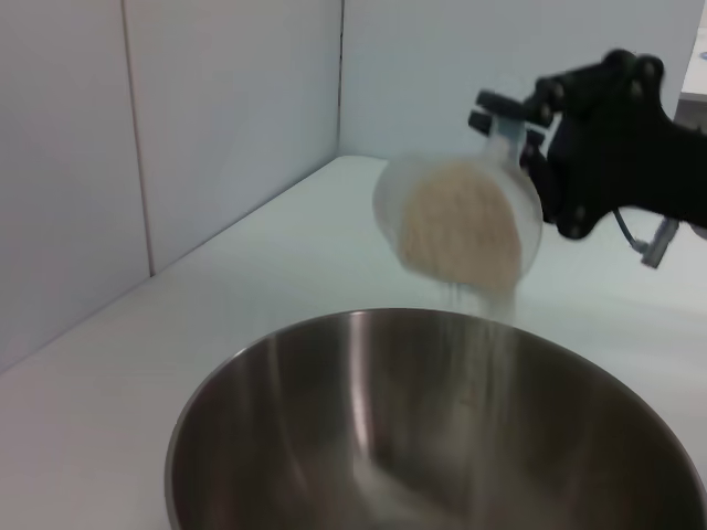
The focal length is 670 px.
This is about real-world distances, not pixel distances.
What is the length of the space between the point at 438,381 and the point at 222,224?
35.2 cm

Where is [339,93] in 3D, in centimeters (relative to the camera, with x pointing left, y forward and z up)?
(0.8, 86.5, 22.4)

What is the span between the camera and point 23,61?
417mm

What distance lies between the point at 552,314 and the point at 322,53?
42.5 cm

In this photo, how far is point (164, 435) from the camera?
41.7cm

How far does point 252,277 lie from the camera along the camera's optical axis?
596 mm

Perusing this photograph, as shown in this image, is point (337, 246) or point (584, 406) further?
point (337, 246)

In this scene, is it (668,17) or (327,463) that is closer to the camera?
(327,463)

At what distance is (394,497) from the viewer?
37.5cm

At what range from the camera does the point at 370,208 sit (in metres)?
0.745

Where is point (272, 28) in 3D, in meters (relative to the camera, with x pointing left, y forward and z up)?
(0.074, 0.675, 0.239)

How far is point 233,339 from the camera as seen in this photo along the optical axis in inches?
20.10

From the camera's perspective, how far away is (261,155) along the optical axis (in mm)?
714

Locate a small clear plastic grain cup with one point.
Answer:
[464,221]

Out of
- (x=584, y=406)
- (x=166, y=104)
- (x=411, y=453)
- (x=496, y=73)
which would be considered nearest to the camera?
(x=584, y=406)

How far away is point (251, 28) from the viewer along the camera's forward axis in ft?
2.101

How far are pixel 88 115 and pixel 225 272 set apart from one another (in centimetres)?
18.3

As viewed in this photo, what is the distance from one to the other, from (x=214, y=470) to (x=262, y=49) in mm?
467
